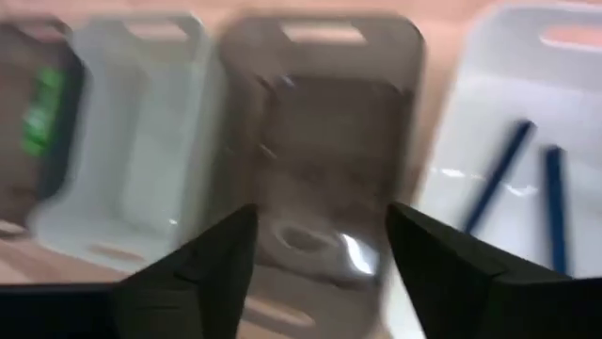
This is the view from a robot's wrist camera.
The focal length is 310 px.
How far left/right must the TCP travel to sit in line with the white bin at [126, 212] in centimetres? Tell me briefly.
Approximately 19.2 cm left.
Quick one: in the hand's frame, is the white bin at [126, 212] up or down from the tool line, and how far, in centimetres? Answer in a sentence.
Move the gripper 9.8 cm down.
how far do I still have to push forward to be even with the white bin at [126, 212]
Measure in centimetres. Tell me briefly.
18.6 cm in the pointing direction.
